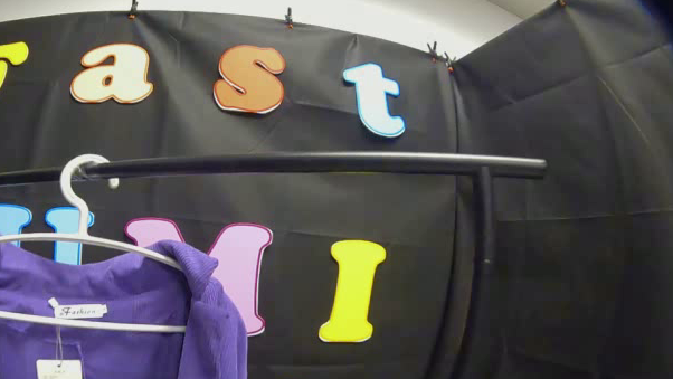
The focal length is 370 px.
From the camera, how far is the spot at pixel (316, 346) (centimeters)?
81.2 cm

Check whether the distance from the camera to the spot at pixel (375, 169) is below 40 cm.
yep

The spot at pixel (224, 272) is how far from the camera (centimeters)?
77.0 cm

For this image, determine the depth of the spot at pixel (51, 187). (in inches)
26.1 in

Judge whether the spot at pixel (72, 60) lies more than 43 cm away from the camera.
yep

